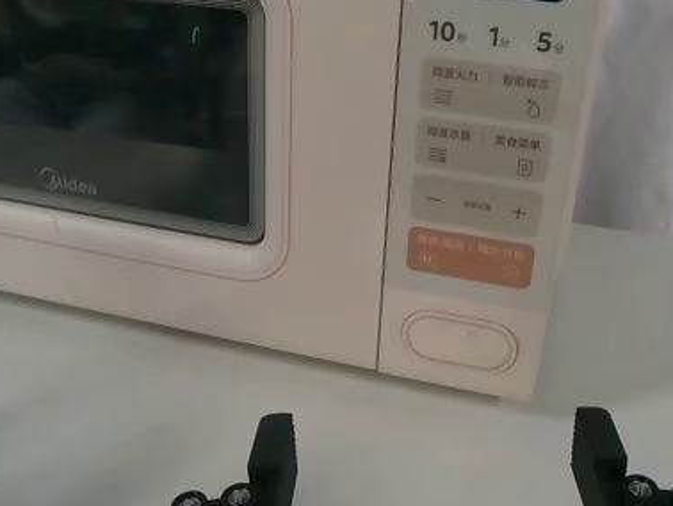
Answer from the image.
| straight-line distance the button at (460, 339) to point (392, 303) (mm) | 37 |
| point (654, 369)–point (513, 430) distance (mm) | 109 |
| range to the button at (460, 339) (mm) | 345 |
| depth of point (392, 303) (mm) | 348 |
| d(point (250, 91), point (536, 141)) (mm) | 135 |
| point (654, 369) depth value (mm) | 400 |
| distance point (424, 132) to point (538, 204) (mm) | 59 |
